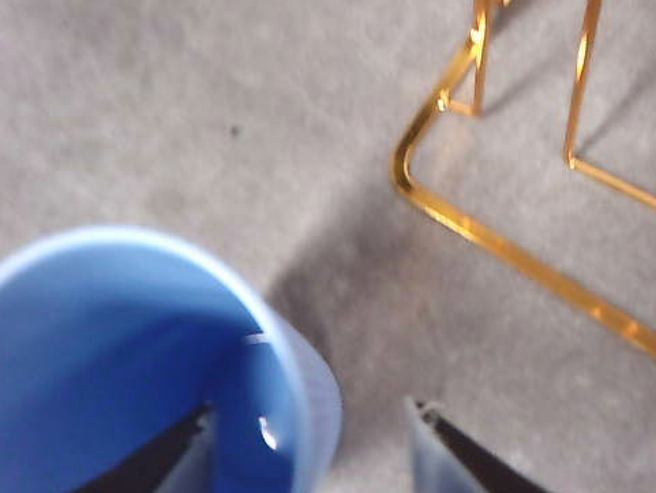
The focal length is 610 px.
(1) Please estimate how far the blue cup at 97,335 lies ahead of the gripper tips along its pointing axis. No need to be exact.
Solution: 0.03 m
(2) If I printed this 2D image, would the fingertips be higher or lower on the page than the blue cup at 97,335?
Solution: lower
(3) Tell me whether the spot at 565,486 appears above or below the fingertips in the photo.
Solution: below
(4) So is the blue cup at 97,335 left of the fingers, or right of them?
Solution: left
